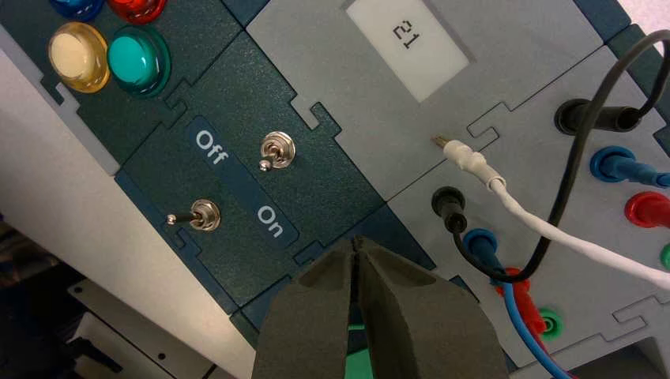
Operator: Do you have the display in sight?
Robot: Yes.
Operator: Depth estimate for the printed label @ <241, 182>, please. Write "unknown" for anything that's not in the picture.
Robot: Approximately 16.4 centimetres.
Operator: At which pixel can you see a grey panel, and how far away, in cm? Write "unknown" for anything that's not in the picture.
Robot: <316, 47>, 14.3 centimetres
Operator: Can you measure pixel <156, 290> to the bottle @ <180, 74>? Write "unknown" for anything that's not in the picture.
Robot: unknown
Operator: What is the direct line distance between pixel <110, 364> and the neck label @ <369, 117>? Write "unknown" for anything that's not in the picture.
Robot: unknown
